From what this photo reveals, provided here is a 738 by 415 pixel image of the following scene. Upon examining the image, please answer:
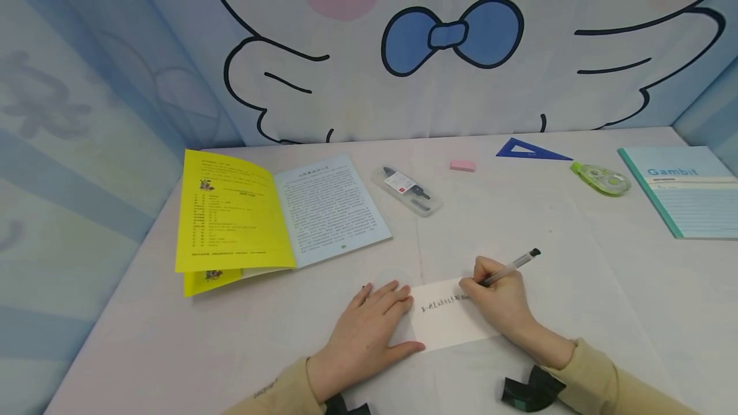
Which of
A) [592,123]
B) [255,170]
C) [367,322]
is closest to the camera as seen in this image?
[367,322]

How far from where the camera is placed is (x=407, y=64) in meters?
0.457

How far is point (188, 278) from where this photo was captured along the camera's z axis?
15.66 inches

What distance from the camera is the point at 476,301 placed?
0.343 metres

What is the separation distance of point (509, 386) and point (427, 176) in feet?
1.191

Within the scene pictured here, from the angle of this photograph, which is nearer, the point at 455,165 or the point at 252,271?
the point at 252,271

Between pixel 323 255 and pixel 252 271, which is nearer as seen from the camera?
pixel 252 271

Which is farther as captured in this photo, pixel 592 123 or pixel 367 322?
pixel 592 123

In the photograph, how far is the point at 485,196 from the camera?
494mm

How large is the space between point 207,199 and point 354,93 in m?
0.321

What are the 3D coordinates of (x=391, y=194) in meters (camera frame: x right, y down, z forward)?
(0.045, -0.031, 0.504)

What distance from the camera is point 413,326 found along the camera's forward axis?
0.374m

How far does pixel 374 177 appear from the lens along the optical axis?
20.87 inches

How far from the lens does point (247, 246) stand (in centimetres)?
39.7

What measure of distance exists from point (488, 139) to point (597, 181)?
0.678 feet

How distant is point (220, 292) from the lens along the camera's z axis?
42.5 cm

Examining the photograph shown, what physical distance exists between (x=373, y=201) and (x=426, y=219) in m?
0.099

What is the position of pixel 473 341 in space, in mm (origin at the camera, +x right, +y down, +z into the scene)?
(136, 185, 354)

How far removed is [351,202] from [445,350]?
0.942 ft

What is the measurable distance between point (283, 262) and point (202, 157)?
9.07 inches

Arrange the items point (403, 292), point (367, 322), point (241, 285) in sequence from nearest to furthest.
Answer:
point (367, 322) < point (403, 292) < point (241, 285)

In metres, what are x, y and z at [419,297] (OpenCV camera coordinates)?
(0.075, 0.138, 0.397)

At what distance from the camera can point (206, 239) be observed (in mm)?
375
